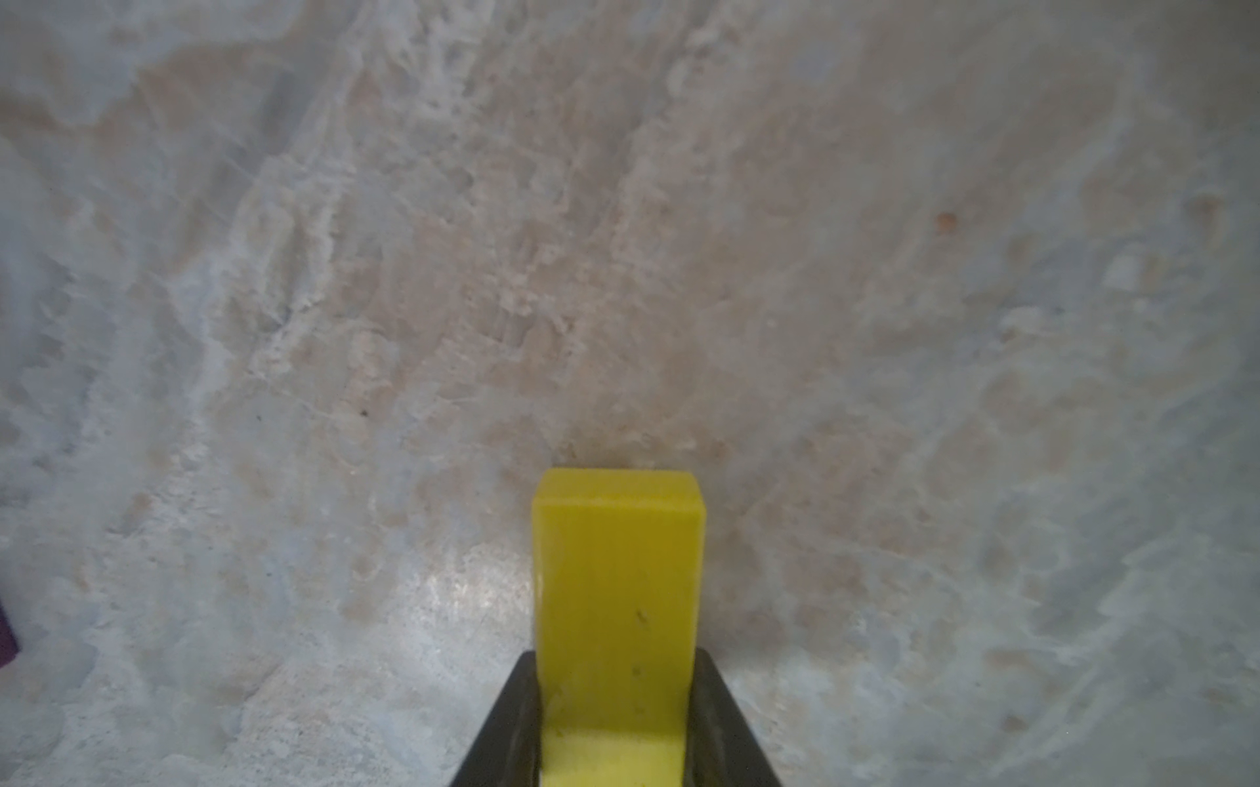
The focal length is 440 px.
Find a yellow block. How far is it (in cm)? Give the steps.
Pixel: (619, 523)
Endpoints: (535, 627), (695, 627)
Apparent size = 695 - 535 = 160 px
Real size ≈ 2.8 cm
Depth = focal length * real size / apparent size = 440 * 2.8 / 160 = 7.7 cm
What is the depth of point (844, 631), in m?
0.098
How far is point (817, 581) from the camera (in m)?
0.095
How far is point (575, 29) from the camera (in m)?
0.071
